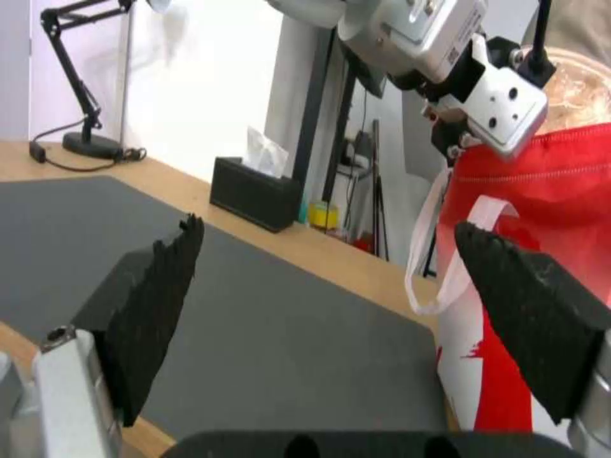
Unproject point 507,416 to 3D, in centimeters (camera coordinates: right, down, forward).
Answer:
(17.4, 12.0, 26.9)

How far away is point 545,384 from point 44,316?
0.439m

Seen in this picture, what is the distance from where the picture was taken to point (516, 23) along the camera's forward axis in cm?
247.6

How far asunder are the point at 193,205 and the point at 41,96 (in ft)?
2.822

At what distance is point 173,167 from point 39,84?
608 mm

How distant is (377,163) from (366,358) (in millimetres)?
2543

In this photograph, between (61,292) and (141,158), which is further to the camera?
(141,158)

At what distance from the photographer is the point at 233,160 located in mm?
802

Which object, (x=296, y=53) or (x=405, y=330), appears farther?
(x=296, y=53)

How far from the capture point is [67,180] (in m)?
0.650

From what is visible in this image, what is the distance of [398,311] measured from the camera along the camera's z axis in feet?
1.982

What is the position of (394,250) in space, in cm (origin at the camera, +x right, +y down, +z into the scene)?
(90.5, 13.6, 319.2)

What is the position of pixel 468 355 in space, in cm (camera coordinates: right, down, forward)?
(16.5, 9.3, 31.5)

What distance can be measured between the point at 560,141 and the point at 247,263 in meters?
0.471

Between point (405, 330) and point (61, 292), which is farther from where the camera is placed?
point (405, 330)

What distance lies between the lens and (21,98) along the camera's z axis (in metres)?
1.124

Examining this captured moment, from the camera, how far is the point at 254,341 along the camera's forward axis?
40.8cm

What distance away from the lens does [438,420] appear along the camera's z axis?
15.08 inches

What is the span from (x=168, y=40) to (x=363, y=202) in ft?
8.310

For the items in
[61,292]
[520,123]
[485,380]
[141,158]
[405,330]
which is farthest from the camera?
[141,158]

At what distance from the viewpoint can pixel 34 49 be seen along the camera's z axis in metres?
1.115

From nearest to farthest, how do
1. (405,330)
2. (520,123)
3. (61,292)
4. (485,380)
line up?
(520,123) < (485,380) < (61,292) < (405,330)

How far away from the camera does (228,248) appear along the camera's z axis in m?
0.612
